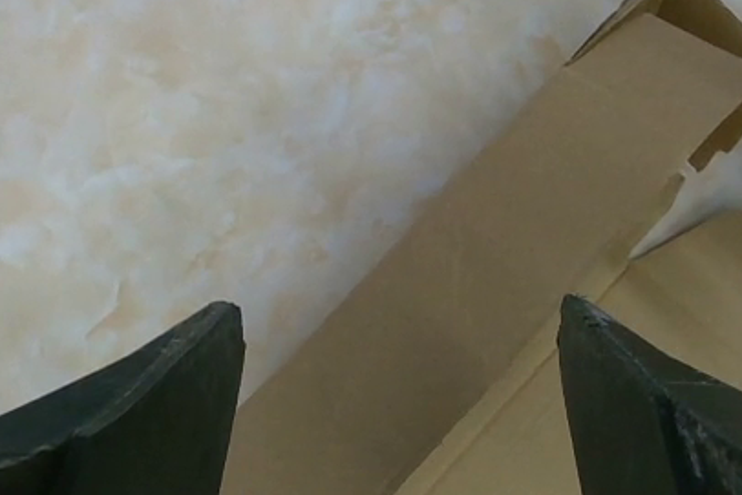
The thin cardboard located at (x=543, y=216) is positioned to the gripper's right.
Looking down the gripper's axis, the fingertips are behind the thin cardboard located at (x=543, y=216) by 5 cm.
